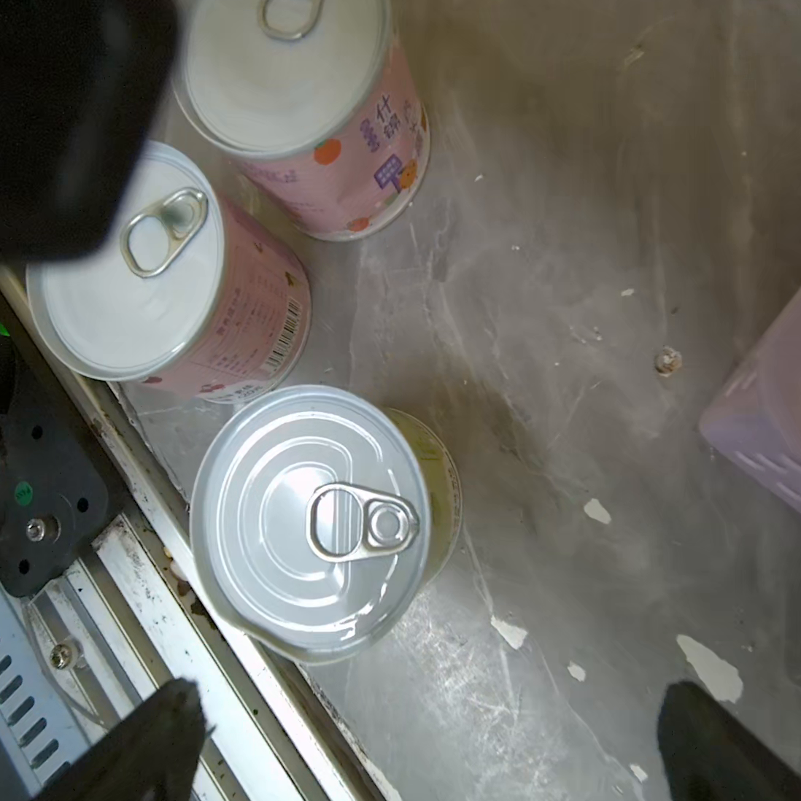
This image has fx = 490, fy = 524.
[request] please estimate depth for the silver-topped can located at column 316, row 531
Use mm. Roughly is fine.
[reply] 143
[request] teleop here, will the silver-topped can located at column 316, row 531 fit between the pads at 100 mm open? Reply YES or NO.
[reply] YES
